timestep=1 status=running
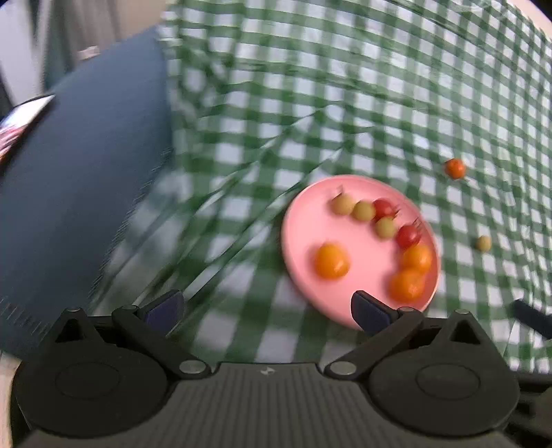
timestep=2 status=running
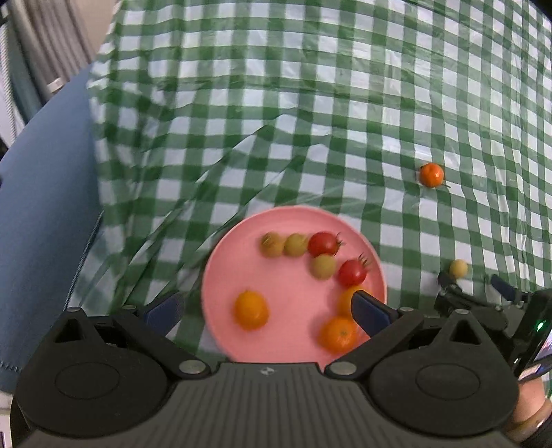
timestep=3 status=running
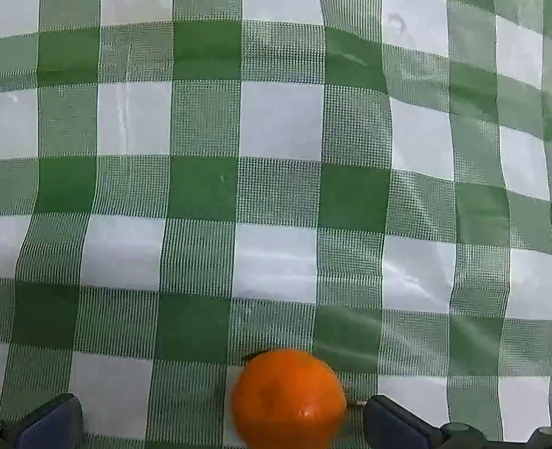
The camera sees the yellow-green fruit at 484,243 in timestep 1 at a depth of 0.290 meters.
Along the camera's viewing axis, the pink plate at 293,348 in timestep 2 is 0.247 meters out.
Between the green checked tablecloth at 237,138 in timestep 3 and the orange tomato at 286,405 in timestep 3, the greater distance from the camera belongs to the green checked tablecloth.
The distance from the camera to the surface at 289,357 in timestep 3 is 0.140 meters.
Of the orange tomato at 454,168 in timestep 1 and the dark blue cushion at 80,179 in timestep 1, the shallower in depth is the dark blue cushion.
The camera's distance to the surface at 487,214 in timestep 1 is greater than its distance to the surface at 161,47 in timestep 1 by 0.079 meters.
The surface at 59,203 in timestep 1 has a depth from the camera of 0.153 meters.
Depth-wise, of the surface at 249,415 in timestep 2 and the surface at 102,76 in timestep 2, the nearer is the surface at 249,415 in timestep 2.
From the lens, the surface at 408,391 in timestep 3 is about 0.165 meters away.
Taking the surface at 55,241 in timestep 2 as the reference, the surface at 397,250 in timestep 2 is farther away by 0.086 meters.
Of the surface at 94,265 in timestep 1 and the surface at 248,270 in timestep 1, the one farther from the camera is the surface at 248,270 in timestep 1.
